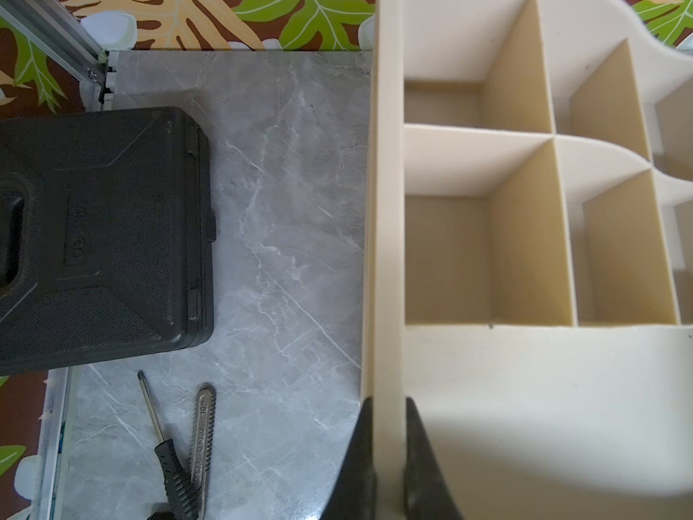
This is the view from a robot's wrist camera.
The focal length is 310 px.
Which side of the frame, right or left, is free of the black plastic case at (x=88, y=238)?
=> Right.
Which half, top or bottom, does the screwdriver at (x=159, y=432) occupy after the frame is given a three-quarter turn clockwise?
=> Bottom.
Is the screwdriver at (x=159, y=432) inside a full-height crop that spans from the image's right edge to the gripper?
=> No.
Would the horizontal pixel coordinate of the centre be smaller than that of the black plastic case at (x=88, y=238)?
=> No.
